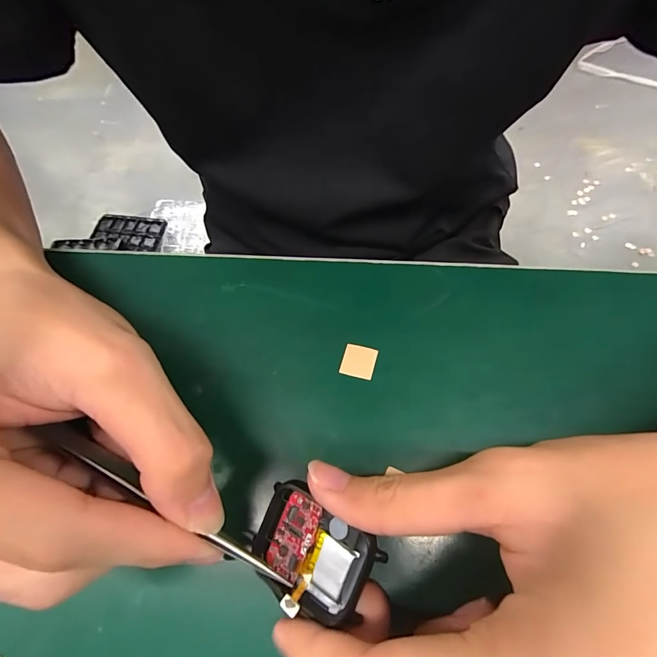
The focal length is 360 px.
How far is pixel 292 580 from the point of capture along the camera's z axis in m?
0.122

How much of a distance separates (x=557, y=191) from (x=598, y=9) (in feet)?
3.906

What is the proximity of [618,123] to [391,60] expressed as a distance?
1.429 metres

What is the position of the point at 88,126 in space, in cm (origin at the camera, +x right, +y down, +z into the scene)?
(-86.8, -72.9, 147.6)

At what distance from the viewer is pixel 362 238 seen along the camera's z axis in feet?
1.264

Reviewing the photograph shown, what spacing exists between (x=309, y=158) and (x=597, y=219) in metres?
1.148

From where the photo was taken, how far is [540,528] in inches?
3.31

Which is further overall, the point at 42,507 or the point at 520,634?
the point at 42,507

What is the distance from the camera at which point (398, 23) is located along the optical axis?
25.2 cm

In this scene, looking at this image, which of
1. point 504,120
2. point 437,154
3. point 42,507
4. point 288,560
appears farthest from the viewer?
point 437,154

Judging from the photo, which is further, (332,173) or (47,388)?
(332,173)

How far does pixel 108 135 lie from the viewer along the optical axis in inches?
59.84

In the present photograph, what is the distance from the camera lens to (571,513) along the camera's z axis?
0.270 ft

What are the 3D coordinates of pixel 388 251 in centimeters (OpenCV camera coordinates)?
(6.6, -8.0, 38.5)

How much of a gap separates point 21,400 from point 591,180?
1477 mm

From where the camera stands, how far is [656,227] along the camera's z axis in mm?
1038

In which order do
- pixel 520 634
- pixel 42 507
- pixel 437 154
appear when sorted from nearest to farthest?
pixel 520 634 → pixel 42 507 → pixel 437 154

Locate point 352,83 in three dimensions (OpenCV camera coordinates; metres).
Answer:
(0.021, -0.184, 0.290)

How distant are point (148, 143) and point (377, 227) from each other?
1218 mm

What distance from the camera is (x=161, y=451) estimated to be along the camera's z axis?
0.112m

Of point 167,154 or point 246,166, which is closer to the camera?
point 246,166

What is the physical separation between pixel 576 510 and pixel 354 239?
0.337 meters

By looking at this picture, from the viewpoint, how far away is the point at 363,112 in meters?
0.301
